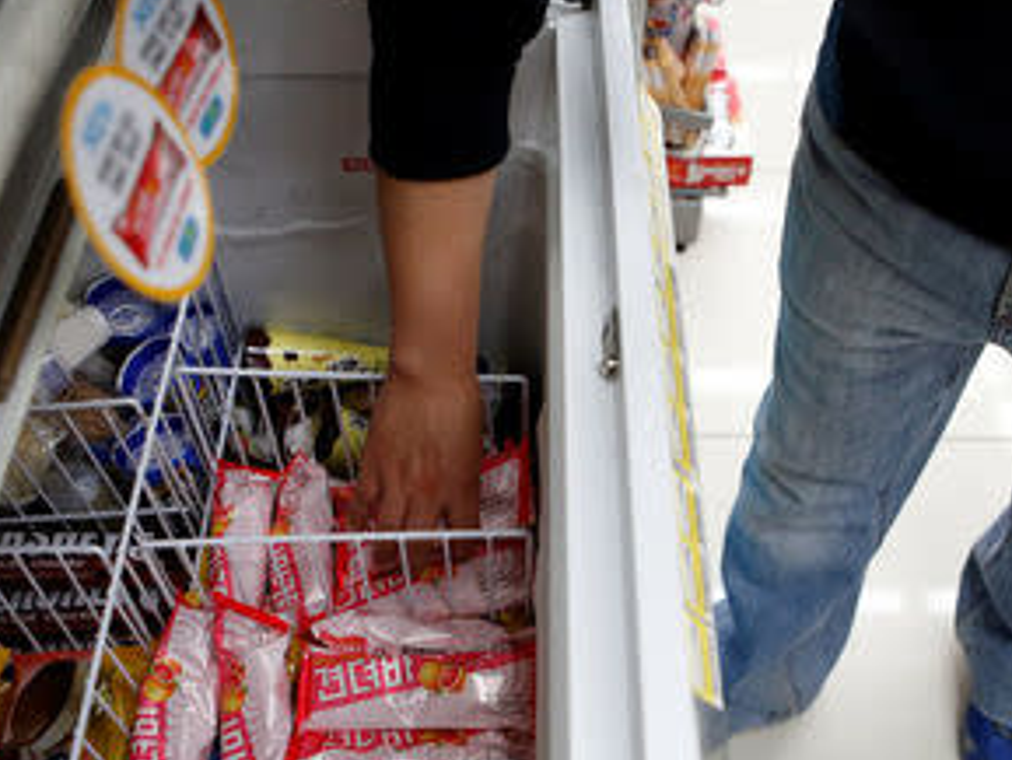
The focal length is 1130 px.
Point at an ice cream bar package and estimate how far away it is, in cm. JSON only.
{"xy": [407, 751], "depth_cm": 77.9}
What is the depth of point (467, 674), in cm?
79.7
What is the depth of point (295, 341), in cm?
103.2
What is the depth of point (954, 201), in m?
0.66
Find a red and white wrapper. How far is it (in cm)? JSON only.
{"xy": [418, 691], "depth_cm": 79.0}
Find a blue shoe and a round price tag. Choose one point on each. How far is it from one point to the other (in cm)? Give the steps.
Blue shoe: at (1003, 754), depth ≈ 116.7 cm
Round price tag: at (138, 183), depth ≈ 42.6 cm
Offset across the image ≈ 71.6 cm
Depth offset = 116.7 - 42.6 = 74.1 cm
Straight-line distance = sqrt(offset across the image^2 + depth offset^2) = sqrt(71.6^2 + 74.1^2) = 103.0 cm
